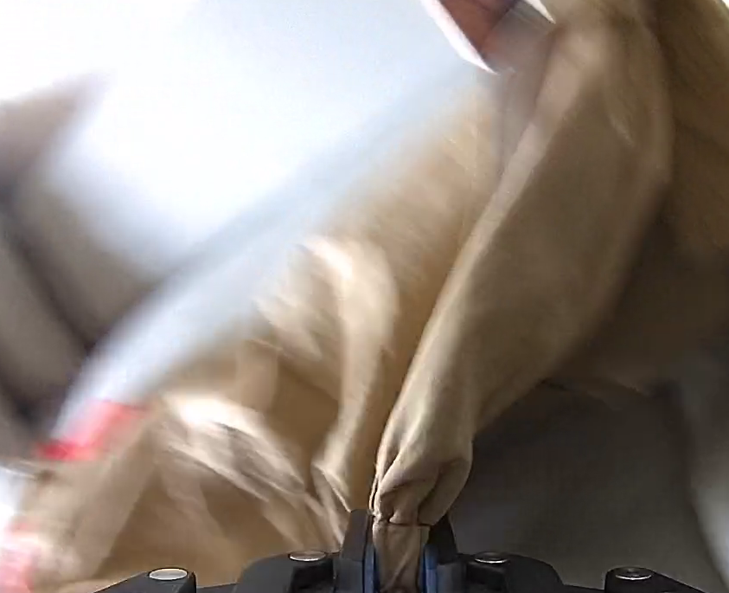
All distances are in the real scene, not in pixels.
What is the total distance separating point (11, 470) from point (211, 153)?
2.026 feet

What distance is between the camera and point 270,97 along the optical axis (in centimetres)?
71.1

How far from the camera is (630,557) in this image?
20.9 cm

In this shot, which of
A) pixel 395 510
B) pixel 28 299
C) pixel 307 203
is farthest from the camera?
pixel 28 299

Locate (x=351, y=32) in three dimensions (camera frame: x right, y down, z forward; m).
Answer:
(-0.017, -0.277, 0.636)

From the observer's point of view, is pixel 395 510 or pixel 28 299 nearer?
pixel 395 510

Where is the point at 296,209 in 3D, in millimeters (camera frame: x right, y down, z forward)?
(-72, -93, 676)

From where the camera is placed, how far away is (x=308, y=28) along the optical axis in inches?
25.68

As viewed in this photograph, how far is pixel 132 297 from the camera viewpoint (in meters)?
0.967

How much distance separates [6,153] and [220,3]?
1.879 ft

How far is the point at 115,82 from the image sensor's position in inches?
31.37

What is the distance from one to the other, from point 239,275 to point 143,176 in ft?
0.909

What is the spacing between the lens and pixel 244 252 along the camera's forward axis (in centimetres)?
71.8

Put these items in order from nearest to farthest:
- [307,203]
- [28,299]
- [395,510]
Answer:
[395,510]
[307,203]
[28,299]

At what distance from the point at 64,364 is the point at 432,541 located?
1011 mm

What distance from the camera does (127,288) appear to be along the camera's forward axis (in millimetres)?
962

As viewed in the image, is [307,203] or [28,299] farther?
[28,299]

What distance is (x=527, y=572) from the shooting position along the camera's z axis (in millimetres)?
86

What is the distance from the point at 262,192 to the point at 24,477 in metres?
0.604

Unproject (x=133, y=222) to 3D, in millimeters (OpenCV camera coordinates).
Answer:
(-333, -114, 891)

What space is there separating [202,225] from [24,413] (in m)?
0.455

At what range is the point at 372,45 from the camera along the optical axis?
634 millimetres
